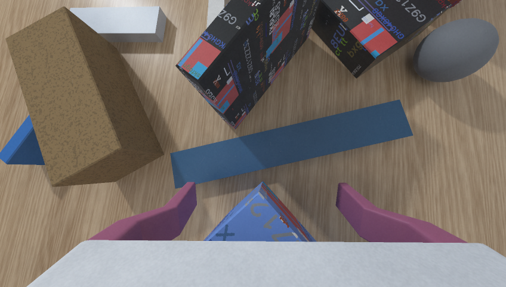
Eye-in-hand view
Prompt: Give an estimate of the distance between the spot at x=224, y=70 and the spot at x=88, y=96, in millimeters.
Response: 108

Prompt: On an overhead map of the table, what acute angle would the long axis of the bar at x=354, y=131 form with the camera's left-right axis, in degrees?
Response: 12

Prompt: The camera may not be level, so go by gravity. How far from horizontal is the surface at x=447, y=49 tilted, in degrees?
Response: 50

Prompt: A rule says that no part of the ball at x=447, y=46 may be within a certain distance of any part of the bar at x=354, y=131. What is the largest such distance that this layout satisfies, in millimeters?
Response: 25

